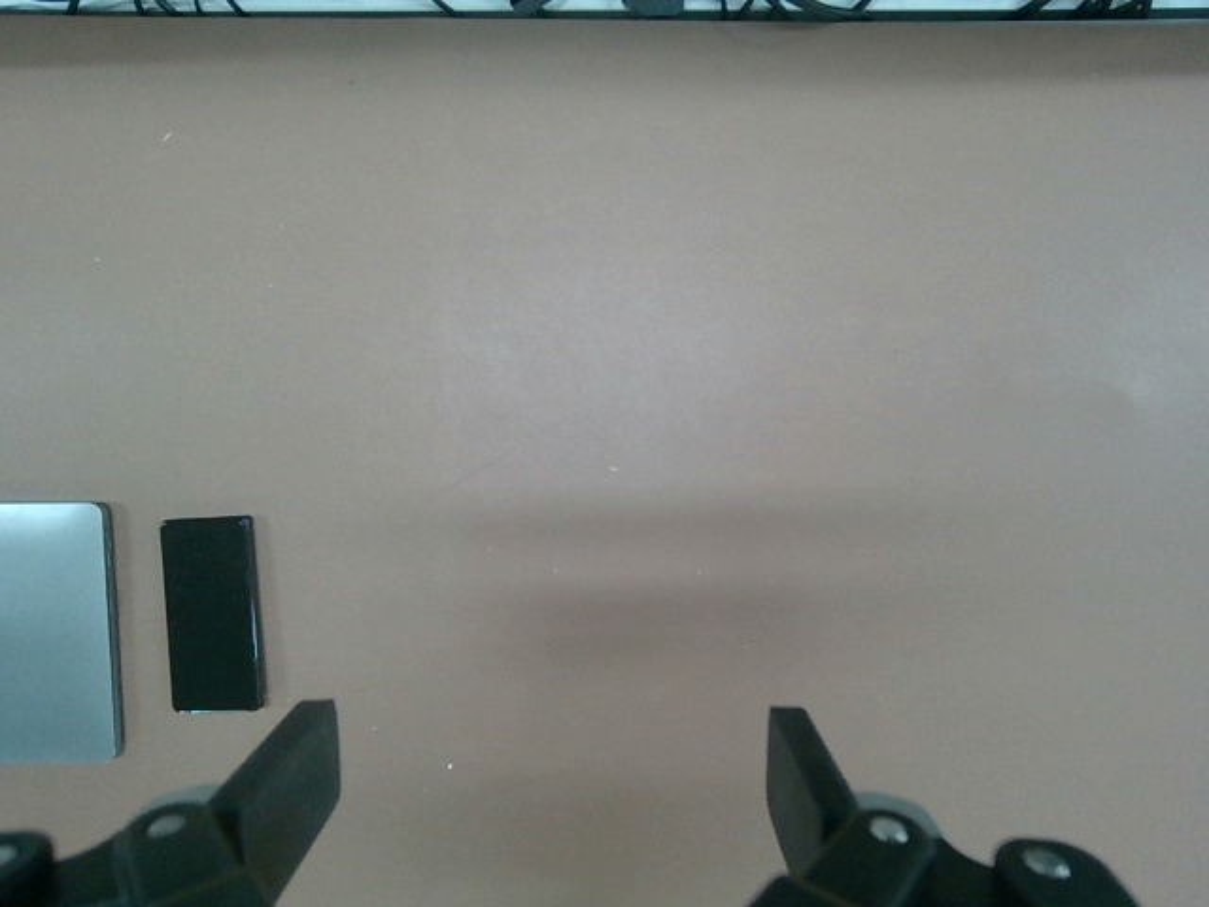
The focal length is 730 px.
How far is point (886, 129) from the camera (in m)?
0.56
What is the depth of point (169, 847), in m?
0.10
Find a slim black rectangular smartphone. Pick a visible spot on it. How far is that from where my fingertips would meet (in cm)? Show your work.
Where the fingertips would meet: pixel (561, 722), depth ≈ 16.4 cm
Slim black rectangular smartphone: pixel (212, 596), depth ≈ 57.9 cm
Ahead = object depth - fingertip depth = 57.9 - 16.4 = 41.5 cm
Right of the fingertips ≈ -30.5 cm
Down from the fingertips ≈ 5.2 cm
Distance = sqrt(ahead^2 + right^2 + down^2) = sqrt(41.5^2 + (-30.5)^2 + 5.2^2) = 51.8 cm
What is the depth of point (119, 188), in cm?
56.9
